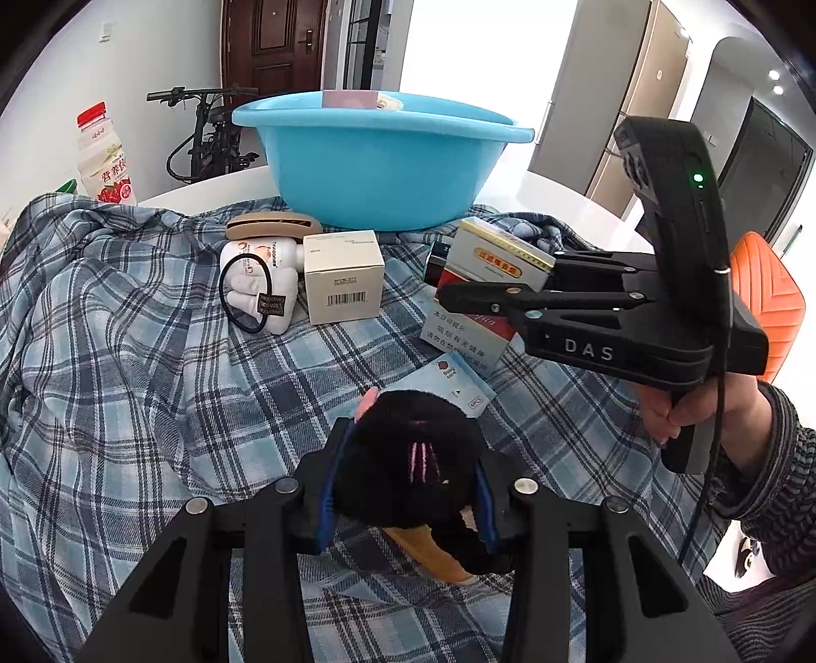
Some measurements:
how wide would u say the white box @ (x=344, y=268) is
Measure in centimeters. Answer in JSON. Answer: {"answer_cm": 5.0}
Estimate the distance from the camera to the black plush toy. Measure in centimeters. Answer in JSON. Answer: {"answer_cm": 8.4}
